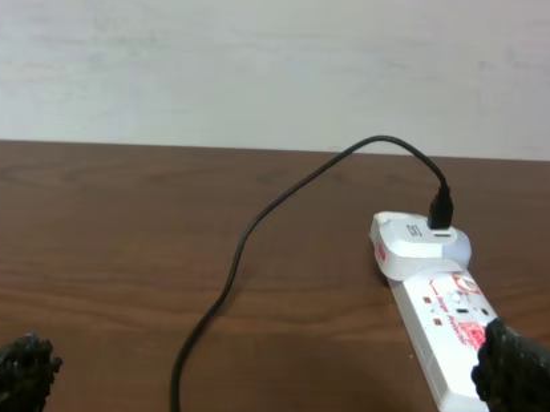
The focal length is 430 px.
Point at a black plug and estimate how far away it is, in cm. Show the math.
Pixel: (440, 213)
Endpoints: (440, 186), (440, 229)
Size in the image = 229 - 186 = 43 px
True size ≈ 3.5 cm
Distance = focal length × true size / size in the image = 430 × 3.5 / 43 = 35.0 cm
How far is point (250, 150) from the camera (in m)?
0.615
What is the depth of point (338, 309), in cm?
34.6
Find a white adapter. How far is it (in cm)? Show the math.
Pixel: (423, 255)
Endpoints: (405, 326), (482, 294)
Size in the image = √((482 - 405)² + (326 - 294)²) = 83 px
True size ≈ 6.5 cm
Distance = focal length × true size / size in the image = 430 × 6.5 / 83 = 33.7 cm
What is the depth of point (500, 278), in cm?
38.5
